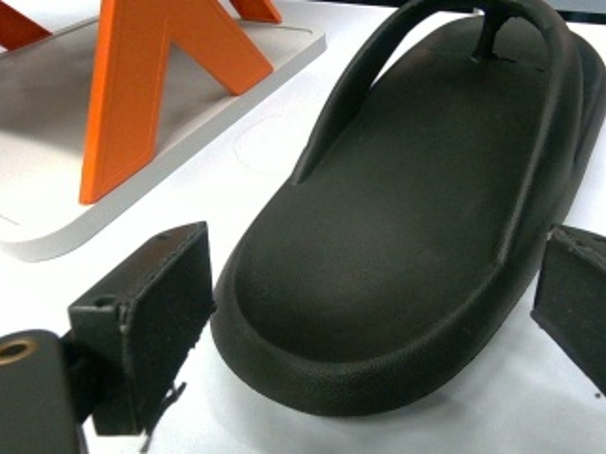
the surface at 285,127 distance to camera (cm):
23.8
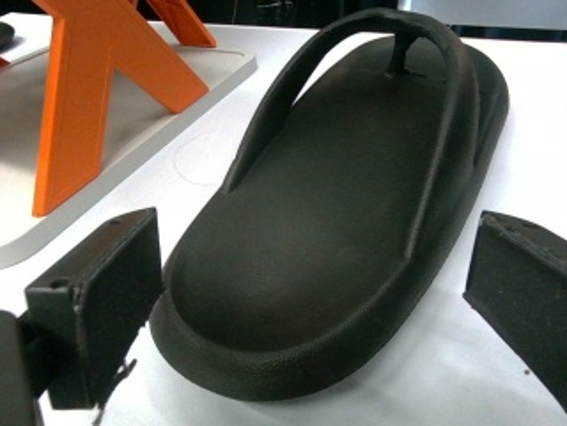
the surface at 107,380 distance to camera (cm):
7.3
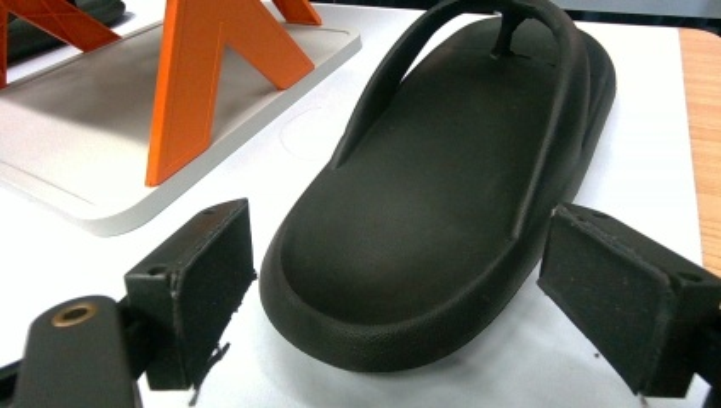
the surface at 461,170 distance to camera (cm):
15.9
